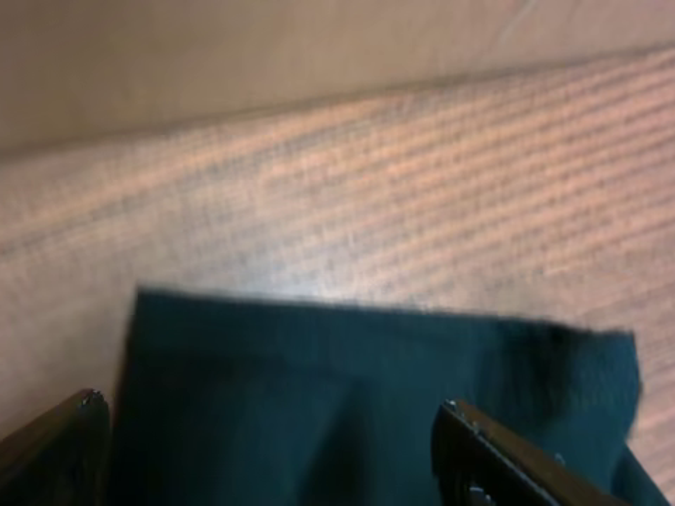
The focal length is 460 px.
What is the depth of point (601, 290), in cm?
16.2
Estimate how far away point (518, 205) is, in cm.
17.0
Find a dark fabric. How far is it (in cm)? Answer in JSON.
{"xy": [280, 395], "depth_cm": 13.6}
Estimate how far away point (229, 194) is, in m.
0.156
